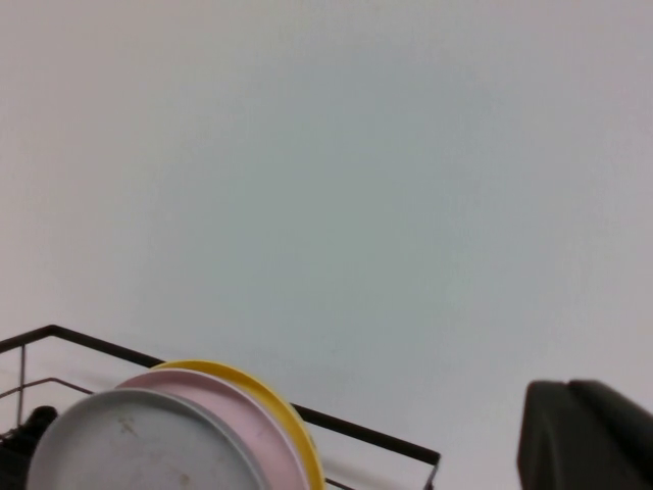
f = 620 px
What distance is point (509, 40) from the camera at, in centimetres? 48
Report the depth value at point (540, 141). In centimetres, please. 49
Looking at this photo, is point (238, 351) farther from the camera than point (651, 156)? Yes
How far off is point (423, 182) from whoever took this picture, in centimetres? 53
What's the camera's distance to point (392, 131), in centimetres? 53
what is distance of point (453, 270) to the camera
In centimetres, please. 54
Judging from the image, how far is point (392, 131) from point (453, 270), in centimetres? 13
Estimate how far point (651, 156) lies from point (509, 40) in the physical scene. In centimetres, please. 14
